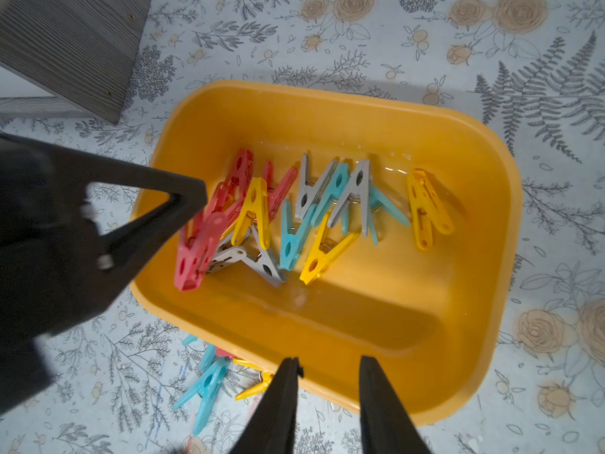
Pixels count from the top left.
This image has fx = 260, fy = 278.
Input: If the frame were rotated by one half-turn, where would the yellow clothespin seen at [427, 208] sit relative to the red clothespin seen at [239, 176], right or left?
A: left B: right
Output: A: left
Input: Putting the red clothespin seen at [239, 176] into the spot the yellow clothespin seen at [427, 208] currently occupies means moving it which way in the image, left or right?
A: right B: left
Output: A: right
